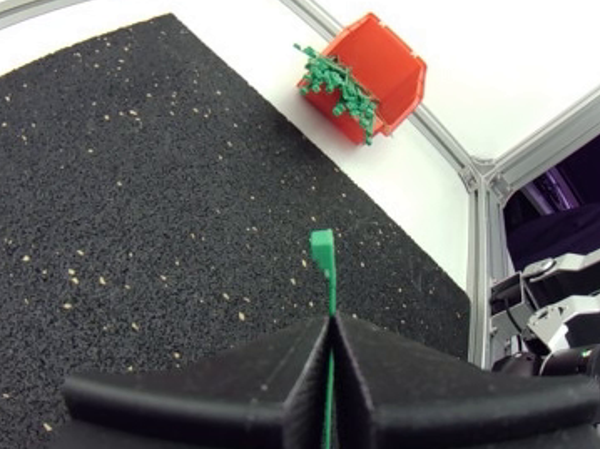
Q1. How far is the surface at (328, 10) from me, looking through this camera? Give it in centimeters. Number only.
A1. 71.4

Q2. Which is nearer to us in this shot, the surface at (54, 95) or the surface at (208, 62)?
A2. surface at (54, 95)

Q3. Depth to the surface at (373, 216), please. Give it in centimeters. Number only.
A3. 46.4

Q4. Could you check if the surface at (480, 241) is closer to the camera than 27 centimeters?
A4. No

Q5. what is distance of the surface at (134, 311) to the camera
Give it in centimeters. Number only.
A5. 23.8

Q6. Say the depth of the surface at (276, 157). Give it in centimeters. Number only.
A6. 40.9

